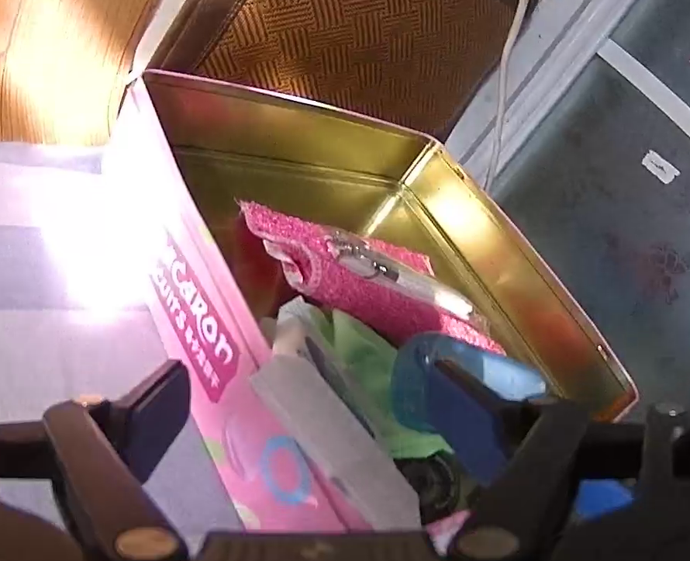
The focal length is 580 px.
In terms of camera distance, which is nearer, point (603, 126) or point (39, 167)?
point (39, 167)

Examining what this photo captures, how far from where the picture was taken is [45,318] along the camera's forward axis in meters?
0.252

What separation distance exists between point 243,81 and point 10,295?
0.276 m

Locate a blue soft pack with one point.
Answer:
(466, 375)

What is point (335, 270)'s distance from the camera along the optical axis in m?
0.330

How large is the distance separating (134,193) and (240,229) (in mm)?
94

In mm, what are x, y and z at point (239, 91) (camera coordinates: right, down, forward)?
(-74, -132, 388)

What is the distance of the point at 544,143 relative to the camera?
621mm

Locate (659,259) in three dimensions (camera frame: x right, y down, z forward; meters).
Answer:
(0.325, -0.016, 0.535)

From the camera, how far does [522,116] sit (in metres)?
0.619

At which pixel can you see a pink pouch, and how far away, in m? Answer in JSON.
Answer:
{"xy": [365, 278], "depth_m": 0.338}

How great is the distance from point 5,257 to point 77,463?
233 millimetres

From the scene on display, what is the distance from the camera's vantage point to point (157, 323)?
29.1cm

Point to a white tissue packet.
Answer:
[334,441]

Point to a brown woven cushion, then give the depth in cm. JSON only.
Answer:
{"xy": [350, 14], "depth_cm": 43.4}

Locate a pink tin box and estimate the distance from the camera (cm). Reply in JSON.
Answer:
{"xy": [217, 371], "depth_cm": 24.9}

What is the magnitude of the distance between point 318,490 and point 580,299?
1.595 ft

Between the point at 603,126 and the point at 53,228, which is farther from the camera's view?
the point at 603,126

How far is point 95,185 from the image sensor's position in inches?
13.56

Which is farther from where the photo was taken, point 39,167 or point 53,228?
point 39,167

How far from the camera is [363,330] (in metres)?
0.321

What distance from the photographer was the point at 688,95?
49.4 centimetres
